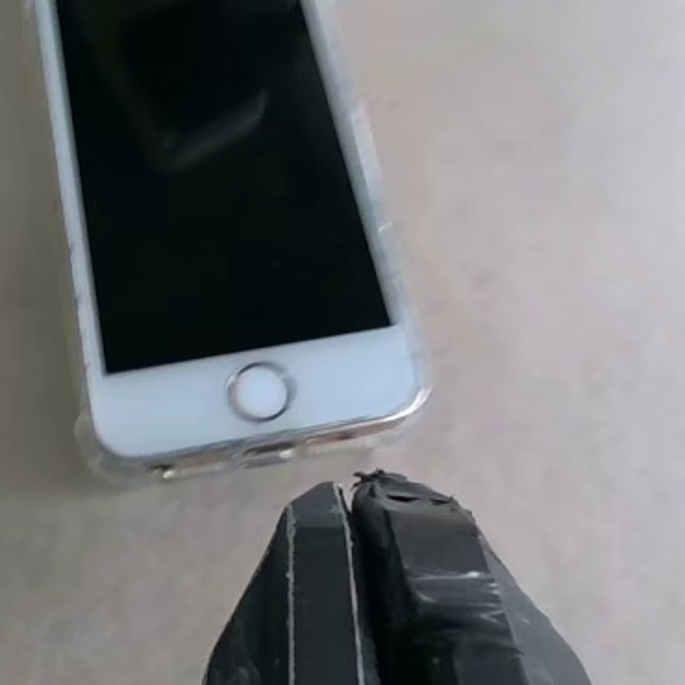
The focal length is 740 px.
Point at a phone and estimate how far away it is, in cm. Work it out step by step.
Pixel: (243, 324)
Endpoints: (69, 241), (379, 208)
Span in pixels = √((379 - 69)² + (241 - 208)²) = 312 px
True span ≈ 5.7 cm
Distance = focal length · true span / span in pixels = 740 · 5.7 / 312 = 13.5 cm
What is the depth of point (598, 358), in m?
0.146
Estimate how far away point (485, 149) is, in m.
0.152
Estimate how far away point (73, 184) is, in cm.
13.1
